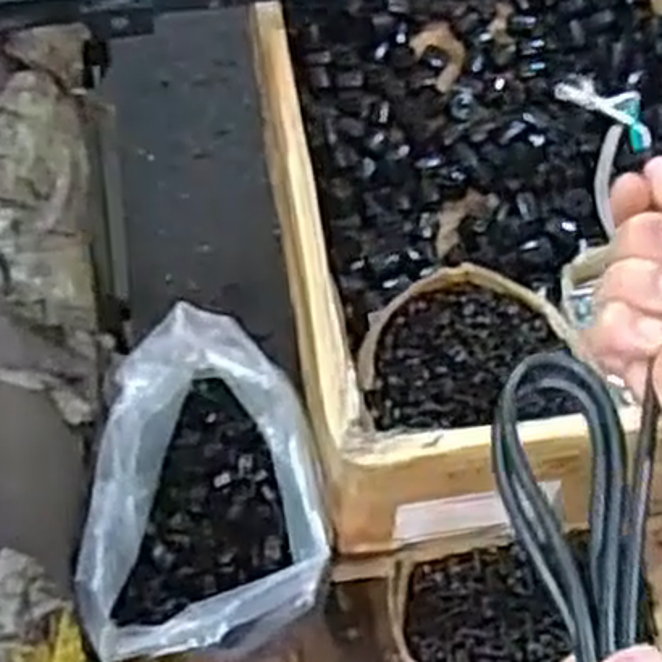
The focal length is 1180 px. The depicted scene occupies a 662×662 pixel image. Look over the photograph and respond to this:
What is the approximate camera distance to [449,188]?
90.5cm

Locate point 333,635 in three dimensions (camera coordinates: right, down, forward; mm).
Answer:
(2, 201, 812)

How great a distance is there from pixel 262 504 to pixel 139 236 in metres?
0.26

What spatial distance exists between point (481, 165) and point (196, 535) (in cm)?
36.2

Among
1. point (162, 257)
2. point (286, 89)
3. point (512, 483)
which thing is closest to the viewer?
point (512, 483)

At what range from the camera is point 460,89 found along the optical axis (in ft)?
3.10

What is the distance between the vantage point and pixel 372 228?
0.88 meters

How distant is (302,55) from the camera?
938 millimetres

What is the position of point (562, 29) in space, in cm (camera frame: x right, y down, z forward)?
(19.2, -25.0, 95.7)

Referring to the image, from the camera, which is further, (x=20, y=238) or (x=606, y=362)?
(x=20, y=238)

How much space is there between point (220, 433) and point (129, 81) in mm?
363

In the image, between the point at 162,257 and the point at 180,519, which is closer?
the point at 180,519

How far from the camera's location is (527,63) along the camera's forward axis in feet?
3.13

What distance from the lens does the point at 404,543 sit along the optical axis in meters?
0.77

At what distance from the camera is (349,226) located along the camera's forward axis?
2.856 ft

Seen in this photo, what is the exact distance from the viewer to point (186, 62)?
1.00 metres

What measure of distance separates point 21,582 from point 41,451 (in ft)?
0.25

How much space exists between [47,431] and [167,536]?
0.12 meters

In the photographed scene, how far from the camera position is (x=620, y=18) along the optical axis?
947 mm

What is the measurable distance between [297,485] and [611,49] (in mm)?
470

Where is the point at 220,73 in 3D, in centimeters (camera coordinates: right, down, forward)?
(-9.5, -22.0, 100.2)

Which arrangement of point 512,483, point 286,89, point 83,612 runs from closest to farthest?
1. point 512,483
2. point 83,612
3. point 286,89

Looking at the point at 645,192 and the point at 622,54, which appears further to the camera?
the point at 622,54
